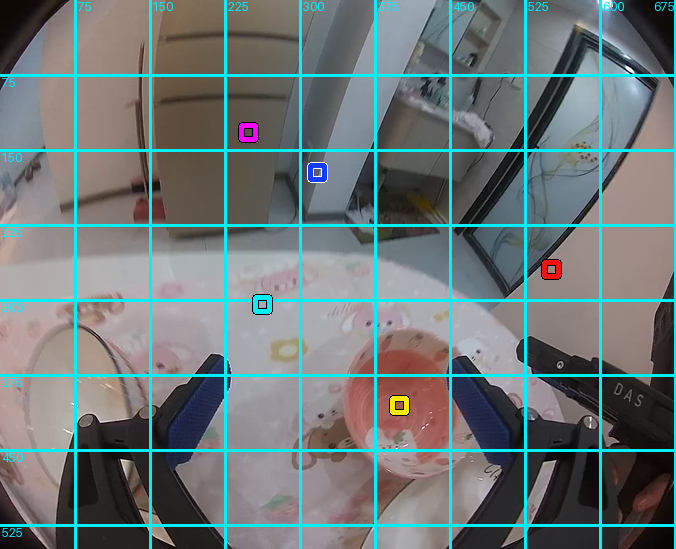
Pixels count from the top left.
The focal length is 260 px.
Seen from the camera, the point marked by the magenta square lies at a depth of 85 centimetres.
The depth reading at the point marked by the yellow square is 22 centimetres.
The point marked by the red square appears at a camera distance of 38 centimetres.
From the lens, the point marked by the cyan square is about 25 centimetres away.
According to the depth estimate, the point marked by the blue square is 125 centimetres from the camera.
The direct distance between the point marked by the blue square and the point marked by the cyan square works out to 116 centimetres.
